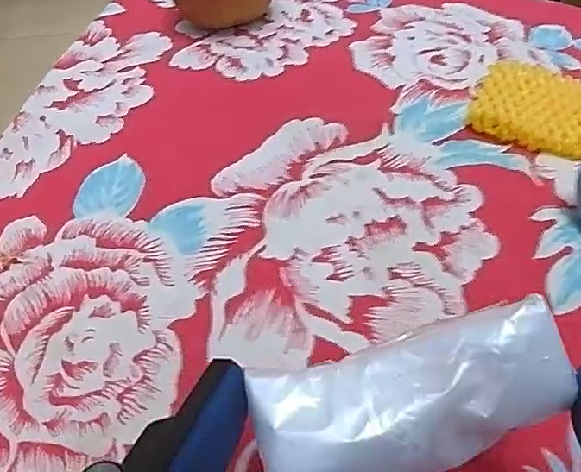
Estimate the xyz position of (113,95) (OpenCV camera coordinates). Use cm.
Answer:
(-9.9, -7.4, 27.3)

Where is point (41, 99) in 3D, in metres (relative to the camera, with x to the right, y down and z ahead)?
(-0.146, -0.075, 0.274)

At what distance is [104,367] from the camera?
0.567 ft

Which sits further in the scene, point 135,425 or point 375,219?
point 375,219

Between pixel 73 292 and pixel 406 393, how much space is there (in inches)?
5.41

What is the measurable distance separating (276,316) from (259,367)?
0.02 meters

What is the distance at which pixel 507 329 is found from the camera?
4.47 inches

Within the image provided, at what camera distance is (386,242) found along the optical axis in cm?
20.6

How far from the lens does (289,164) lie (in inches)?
9.24

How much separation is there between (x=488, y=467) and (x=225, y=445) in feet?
0.29

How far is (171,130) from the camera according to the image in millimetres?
252

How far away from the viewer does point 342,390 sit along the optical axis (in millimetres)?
112

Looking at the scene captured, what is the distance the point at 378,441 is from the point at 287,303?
8.7 centimetres

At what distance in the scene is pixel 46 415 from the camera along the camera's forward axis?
6.31 inches

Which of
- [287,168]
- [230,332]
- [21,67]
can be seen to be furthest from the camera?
[21,67]

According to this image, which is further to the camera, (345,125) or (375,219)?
(345,125)

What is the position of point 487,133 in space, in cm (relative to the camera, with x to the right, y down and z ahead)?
(9.6, -5.1, 24.5)

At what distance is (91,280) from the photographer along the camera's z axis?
0.20 m

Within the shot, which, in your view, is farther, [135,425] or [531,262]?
[531,262]

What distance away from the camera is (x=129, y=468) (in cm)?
8.3

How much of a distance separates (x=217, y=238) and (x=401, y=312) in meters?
0.08

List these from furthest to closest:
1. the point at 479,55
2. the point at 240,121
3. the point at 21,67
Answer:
the point at 21,67 > the point at 479,55 > the point at 240,121

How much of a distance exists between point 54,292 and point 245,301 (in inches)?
3.02
